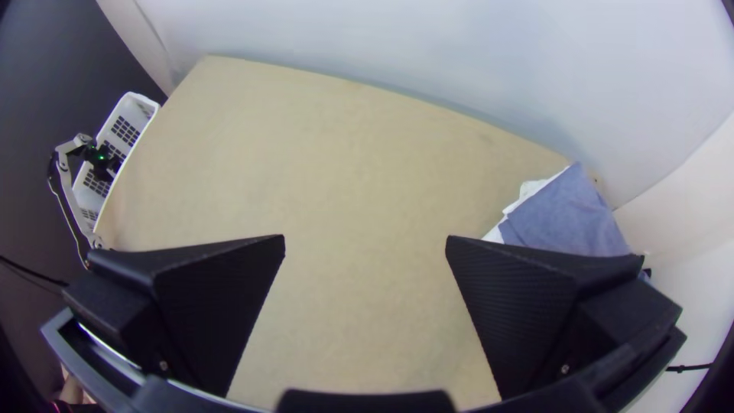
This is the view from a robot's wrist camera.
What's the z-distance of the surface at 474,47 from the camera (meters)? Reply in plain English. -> From the lens, the surface at 474,47 is about 0.417 m away.
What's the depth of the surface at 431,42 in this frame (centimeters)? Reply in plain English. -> The depth of the surface at 431,42 is 45.1 cm.
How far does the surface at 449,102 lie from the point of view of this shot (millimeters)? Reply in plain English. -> The estimated depth of the surface at 449,102 from the camera is 570 mm.
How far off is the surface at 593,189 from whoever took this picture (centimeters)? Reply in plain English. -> The surface at 593,189 has a depth from the camera of 26.3 cm.
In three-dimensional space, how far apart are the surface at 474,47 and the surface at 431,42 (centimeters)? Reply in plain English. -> The vector from the surface at 474,47 to the surface at 431,42 has a length of 8.4 cm.
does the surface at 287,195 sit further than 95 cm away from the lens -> No
